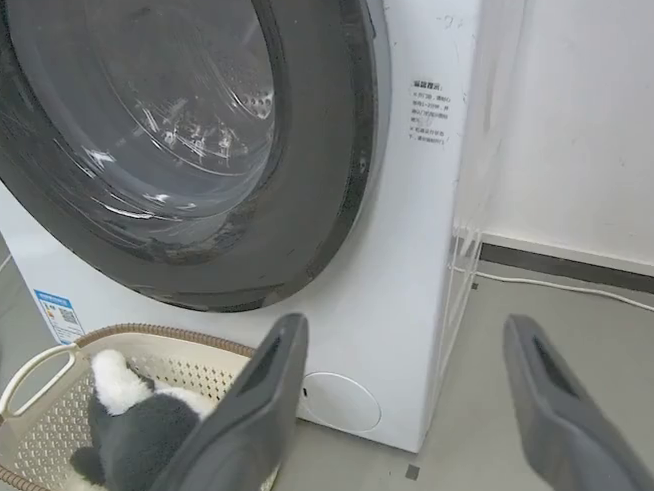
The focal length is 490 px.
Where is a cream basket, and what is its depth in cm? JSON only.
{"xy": [31, 438], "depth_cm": 55.8}
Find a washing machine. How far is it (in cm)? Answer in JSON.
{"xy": [227, 101], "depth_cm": 48.4}
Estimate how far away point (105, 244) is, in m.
0.525
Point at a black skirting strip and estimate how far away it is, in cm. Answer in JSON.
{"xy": [542, 263], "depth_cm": 101.3}
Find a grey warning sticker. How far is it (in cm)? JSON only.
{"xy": [431, 101], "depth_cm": 37.5}
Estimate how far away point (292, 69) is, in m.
0.362
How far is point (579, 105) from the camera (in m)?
0.826
